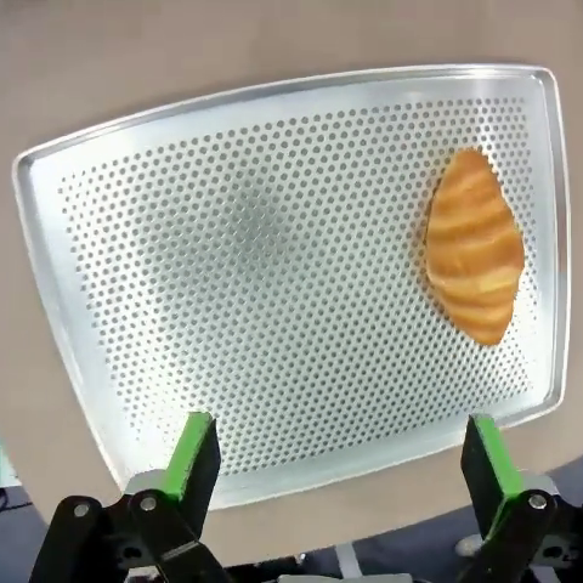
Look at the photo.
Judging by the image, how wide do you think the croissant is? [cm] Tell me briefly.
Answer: 7 centimetres
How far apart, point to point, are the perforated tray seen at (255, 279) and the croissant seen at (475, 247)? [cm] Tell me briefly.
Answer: Roughly 15 centimetres.
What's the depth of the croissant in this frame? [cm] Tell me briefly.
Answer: That's 28 centimetres.
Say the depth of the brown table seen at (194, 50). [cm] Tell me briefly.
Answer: 25 centimetres from the camera.
